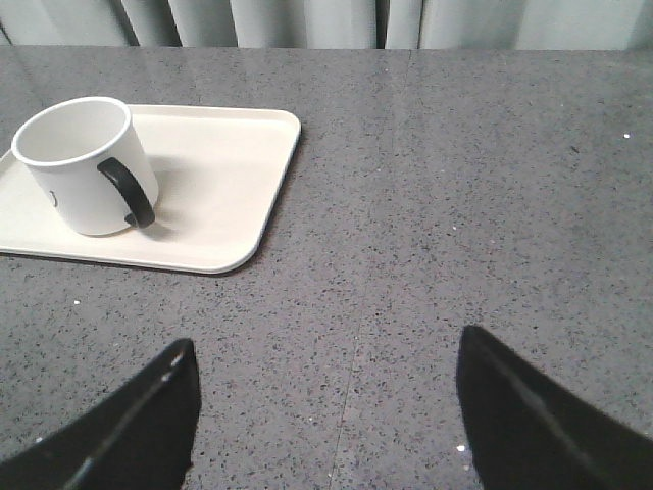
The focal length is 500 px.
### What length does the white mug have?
Approx. 118 millimeters.

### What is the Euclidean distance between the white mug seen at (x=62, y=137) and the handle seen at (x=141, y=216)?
Approx. 115 millimeters.

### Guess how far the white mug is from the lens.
Approx. 441 millimeters.

